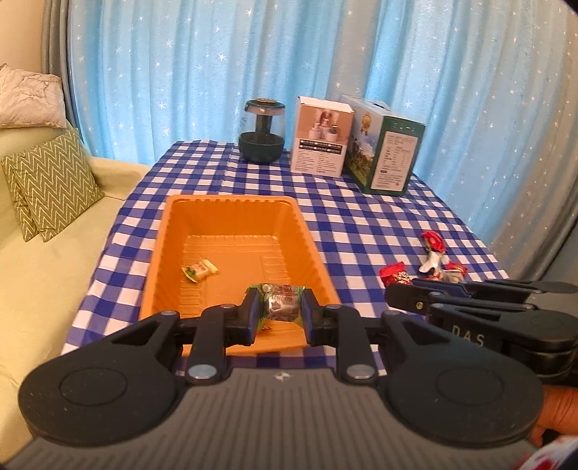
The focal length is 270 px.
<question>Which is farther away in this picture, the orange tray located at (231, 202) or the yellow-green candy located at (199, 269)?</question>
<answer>the orange tray</answer>
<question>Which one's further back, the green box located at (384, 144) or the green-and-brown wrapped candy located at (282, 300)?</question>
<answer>the green box</answer>
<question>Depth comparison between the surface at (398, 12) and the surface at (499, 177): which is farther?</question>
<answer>the surface at (499, 177)</answer>
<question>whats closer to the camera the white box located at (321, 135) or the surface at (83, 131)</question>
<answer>the white box located at (321, 135)</answer>
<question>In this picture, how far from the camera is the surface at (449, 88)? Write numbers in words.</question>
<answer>seventy-five centimetres</answer>
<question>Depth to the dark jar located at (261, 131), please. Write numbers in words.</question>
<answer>sixty-nine centimetres</answer>
